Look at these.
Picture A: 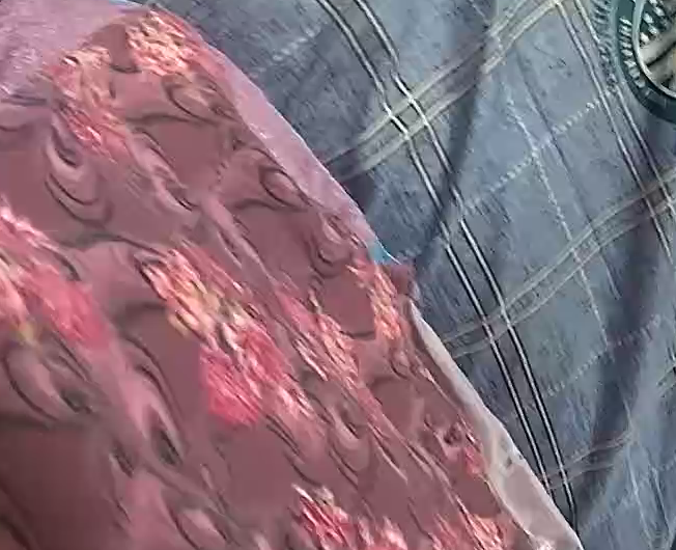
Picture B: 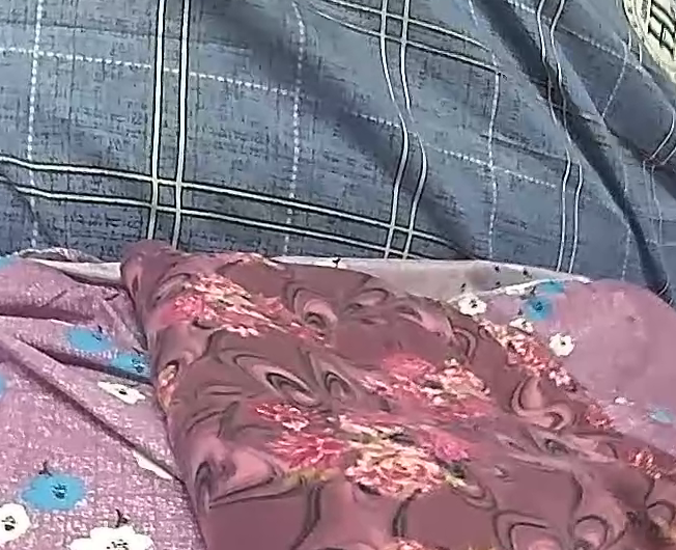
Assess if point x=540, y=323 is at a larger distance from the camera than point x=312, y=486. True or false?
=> true
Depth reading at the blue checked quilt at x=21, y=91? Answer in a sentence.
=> It's 12.1 inches away.
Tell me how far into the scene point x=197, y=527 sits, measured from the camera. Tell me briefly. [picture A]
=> About 4.7 inches from the camera.
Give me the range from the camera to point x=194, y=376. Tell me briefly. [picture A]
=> Somewhere near 5.9 inches.
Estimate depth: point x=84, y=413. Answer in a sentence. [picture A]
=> Point x=84, y=413 sits about 4.1 inches away.
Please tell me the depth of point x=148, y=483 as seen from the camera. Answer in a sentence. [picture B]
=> It's roughly 8.3 inches from the lens.
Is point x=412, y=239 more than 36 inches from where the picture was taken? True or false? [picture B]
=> false
